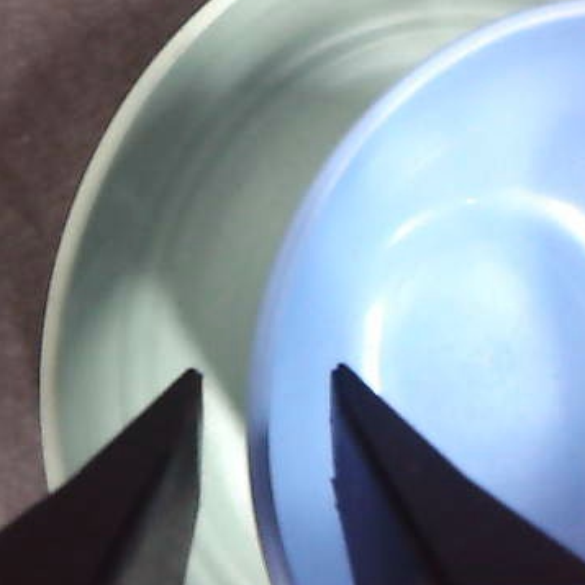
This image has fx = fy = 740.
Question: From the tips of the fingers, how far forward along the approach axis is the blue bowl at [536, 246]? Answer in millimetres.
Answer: 51 millimetres

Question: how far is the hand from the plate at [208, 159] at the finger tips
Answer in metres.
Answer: 0.053 metres

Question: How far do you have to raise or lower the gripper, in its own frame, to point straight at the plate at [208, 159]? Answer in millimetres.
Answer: 27 millimetres up

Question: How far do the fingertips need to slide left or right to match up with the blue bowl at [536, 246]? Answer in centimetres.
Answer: 6.0 centimetres right

